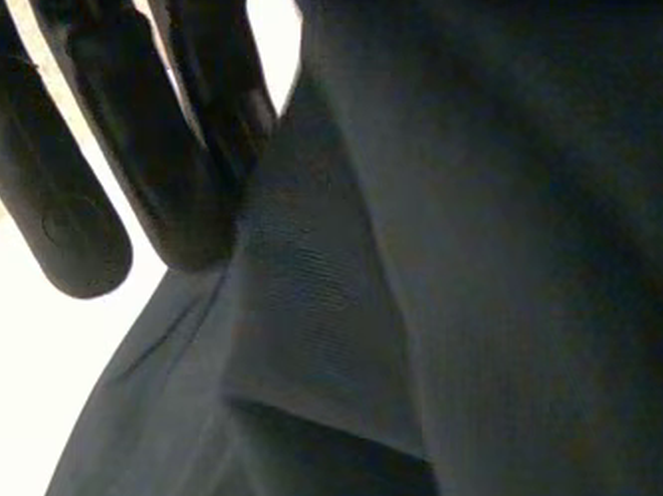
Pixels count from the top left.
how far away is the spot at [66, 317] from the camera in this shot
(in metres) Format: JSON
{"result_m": 0.462}

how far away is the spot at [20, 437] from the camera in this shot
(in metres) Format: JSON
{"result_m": 0.401}

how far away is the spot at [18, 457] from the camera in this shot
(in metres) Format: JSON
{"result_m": 0.391}

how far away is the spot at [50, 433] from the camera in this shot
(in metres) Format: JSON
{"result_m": 0.390}

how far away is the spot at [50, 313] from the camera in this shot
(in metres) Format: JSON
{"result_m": 0.477}

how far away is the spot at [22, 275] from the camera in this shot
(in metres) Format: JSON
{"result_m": 0.541}

